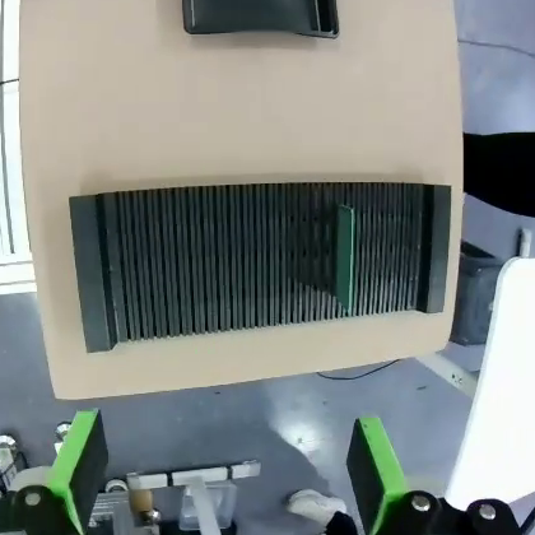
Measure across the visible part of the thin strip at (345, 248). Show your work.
Real size ≈ 12.3 cm
Opposite edges: (344, 307), (346, 205)
Size in pixels = √((346 − 344)² + (307 − 205)²) = 102 px
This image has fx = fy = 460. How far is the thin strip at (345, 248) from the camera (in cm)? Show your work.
Distance from the camera = focal length × real size / size in pixels = 460 × 12.3 / 102 = 55.5 cm
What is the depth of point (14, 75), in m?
0.556
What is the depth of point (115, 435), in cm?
162.1
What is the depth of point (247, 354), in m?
0.600
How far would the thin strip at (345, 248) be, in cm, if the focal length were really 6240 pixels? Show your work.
Distance from the camera = focal length × real size / size in pixels = 6240 × 12.3 / 102 = 752.5 cm
